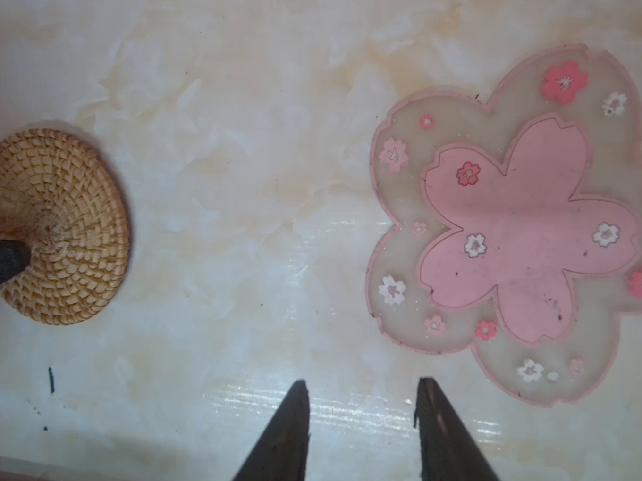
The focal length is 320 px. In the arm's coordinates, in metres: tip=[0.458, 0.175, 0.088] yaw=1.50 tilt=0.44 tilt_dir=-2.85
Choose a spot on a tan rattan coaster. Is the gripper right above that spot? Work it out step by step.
Tan rattan coaster: pixel (44, 194)
Spot straight below the gripper: (381, 312)
Error right in the picture: about -0.197 m
Error up in the picture: about 0.057 m
Picture right, in the arm's axes = (cos(yaw), sin(yaw)) = (cos(1.50), sin(1.50)) = (0.071, 0.997)
Picture up, in the arm's axes = (-sin(yaw), cos(yaw)) = (-0.997, 0.071)
Move = error right * picture right + error up * picture up = -0.197 * (0.071, 0.997) + 0.057 * (-0.997, 0.071) = (-0.071, -0.192) m
New position = tip + move = (0.458, 0.175) + (-0.071, -0.192) = (0.387, -0.017) m
Distance to move = sqrt((-0.071)^2 + (-0.192)^2) = 0.205 m
Lined up (within 0.02 m)? 0.205 >= 0.02, so no
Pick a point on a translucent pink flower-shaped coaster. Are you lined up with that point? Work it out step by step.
Translucent pink flower-shaped coaster: pixel (548, 234)
Spot straight below the gripper: (381, 312)
Error right in the picture: about 0.078 m
Error up in the picture: about 0.041 m
Picture right, in the arm's axes = (cos(yaw), sin(yaw)) = (cos(1.50), sin(1.50)) = (0.071, 0.997)
Picture up, in the arm's axes = (-sin(yaw), cos(yaw)) = (-0.997, 0.071)
Move = error right * picture right + error up * picture up = 0.078 * (0.071, 0.997) + 0.041 * (-0.997, 0.071) = (-0.035, 0.081) m
New position = tip + move = (0.458, 0.175) + (-0.035, 0.081) = (0.423, 0.256) m
Distance to move = sqrt((-0.035)^2 + 0.081^2) = 0.088 m
Lined up (within 0.02 m)? 0.088 >= 0.02, so no
